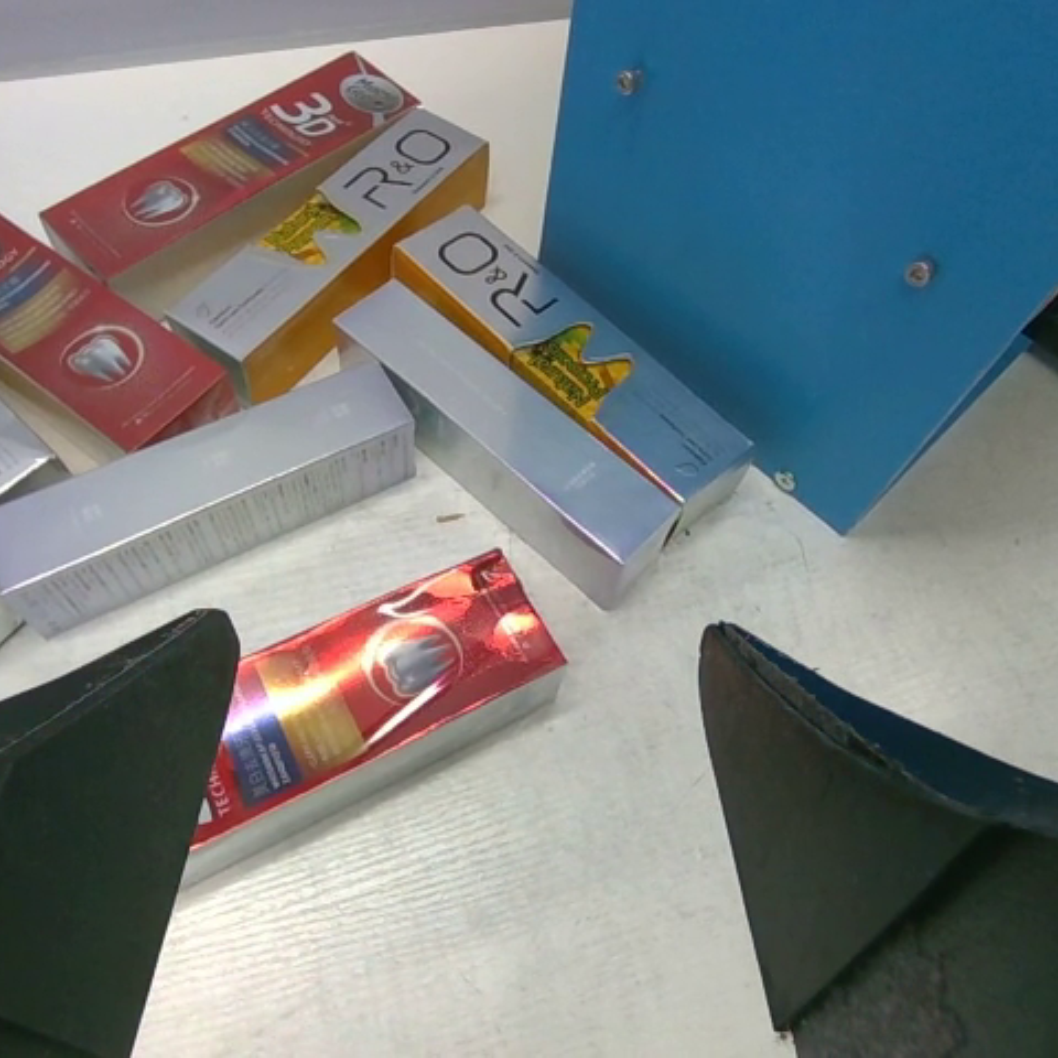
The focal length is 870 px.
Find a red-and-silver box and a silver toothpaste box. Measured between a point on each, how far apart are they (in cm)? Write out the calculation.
Red-and-silver box: pixel (168, 219), depth ≈ 40.6 cm
Silver toothpaste box: pixel (80, 549), depth ≈ 31.8 cm
Gap in the image plane ≈ 15.5 cm
Depth gap = 40.6 - 31.8 = 8.8 cm
Straight-line distance = √(gap in the image plane² + depth gap²) = √(15.5² + 8.8²) = 17.8 cm
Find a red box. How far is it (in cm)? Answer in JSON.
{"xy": [20, 307], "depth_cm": 37.7}
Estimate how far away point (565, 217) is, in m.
0.40
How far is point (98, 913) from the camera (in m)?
0.10
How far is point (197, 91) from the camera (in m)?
0.51
